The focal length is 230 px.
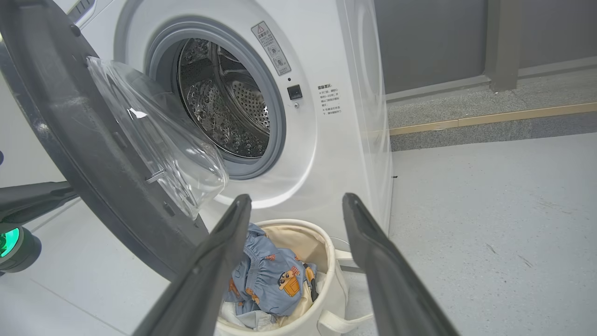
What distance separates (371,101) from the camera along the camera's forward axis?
1.576 feet

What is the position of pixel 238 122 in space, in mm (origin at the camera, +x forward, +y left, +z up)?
(845, 212, 166)

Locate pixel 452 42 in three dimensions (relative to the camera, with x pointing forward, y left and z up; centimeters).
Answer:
(101.4, -71.3, 56.7)

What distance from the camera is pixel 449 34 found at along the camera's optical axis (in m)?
1.002

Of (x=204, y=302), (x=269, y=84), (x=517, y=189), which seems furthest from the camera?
(x=517, y=189)

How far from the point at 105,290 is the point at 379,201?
1.061 meters

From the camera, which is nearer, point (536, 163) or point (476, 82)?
point (536, 163)

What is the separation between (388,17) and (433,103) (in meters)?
0.448

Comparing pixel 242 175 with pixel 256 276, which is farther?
pixel 242 175

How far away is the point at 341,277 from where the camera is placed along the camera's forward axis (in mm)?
455

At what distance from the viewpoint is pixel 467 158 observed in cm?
86.2

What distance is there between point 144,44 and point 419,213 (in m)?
0.838

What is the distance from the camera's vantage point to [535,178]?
0.691 metres

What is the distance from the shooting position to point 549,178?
2.214 feet

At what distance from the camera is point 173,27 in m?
0.409

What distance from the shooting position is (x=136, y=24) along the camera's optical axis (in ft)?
1.421

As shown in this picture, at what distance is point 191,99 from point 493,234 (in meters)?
0.897
